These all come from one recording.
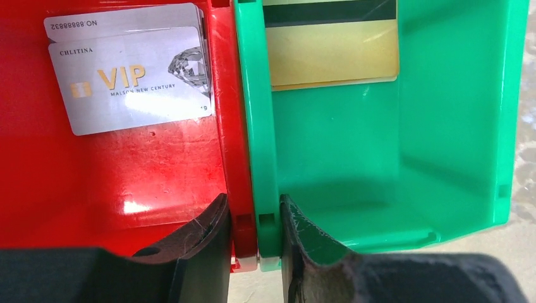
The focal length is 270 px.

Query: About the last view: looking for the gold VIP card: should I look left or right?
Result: left
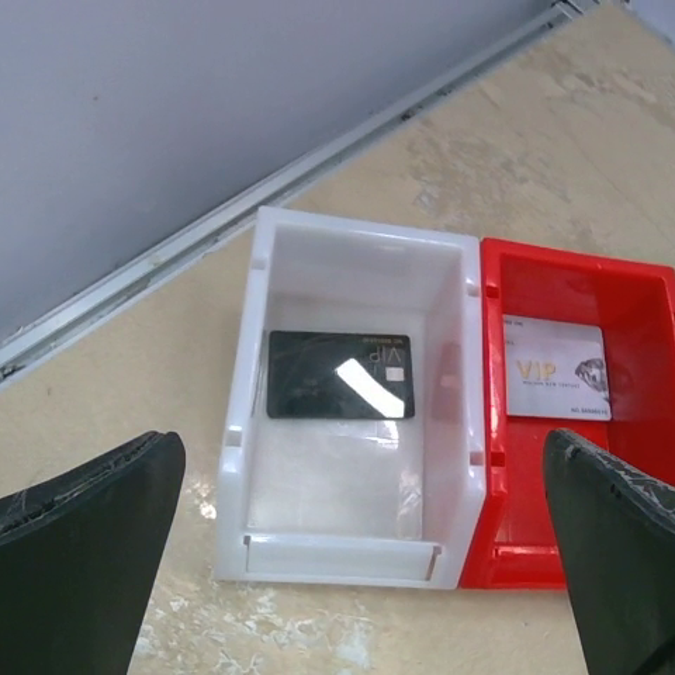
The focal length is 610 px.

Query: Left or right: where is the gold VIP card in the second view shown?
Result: right
